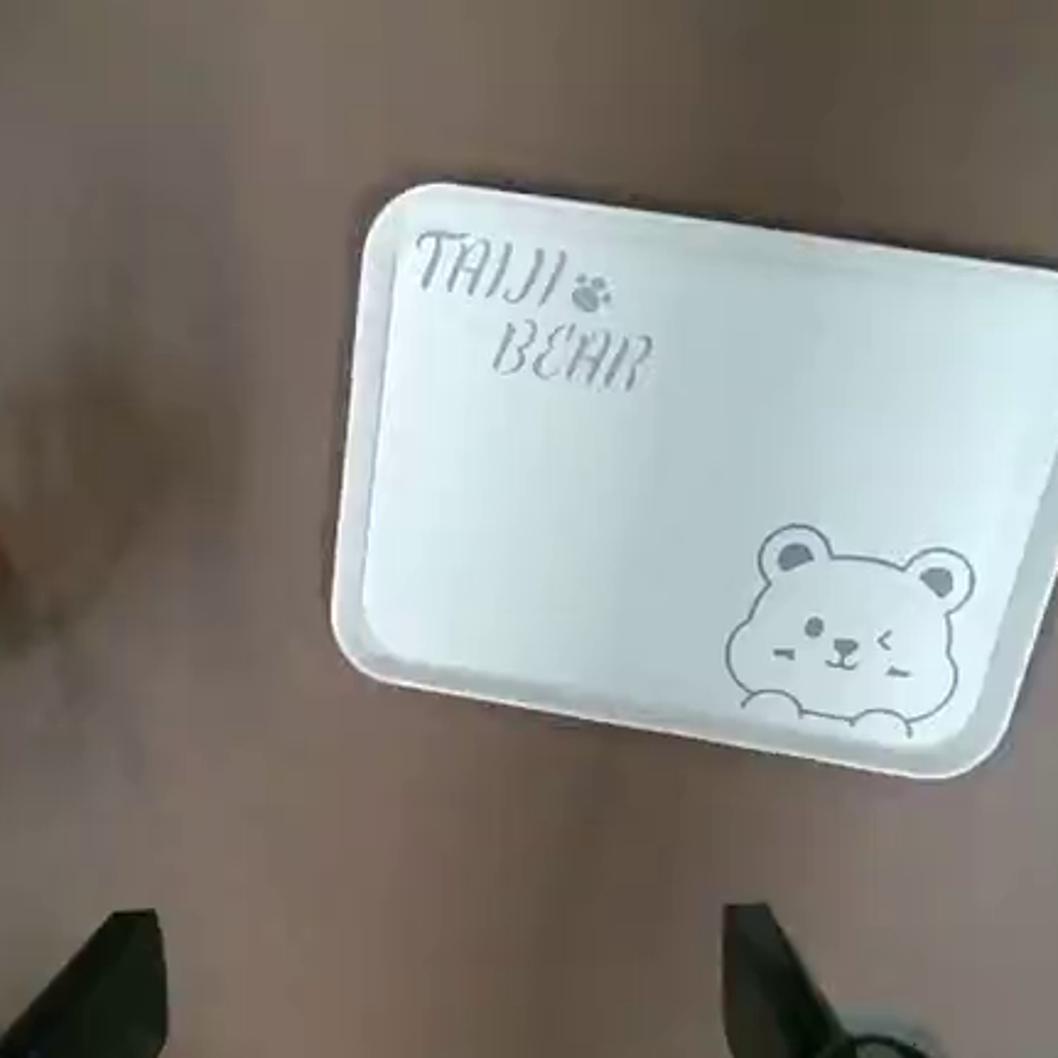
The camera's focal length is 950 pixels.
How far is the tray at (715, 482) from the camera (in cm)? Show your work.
Real size ~ 22.5 cm
Opposite edges: (683, 733), (756, 228)
Size in the image = sqrt((756 - 683)**2 + (733 - 228)**2) = 510 px
Distance = focal length * real size / size in the image = 950 * 22.5 / 510 = 41.9 cm
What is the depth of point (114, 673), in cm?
48.3
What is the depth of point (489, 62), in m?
0.38
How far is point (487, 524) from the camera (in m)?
0.43
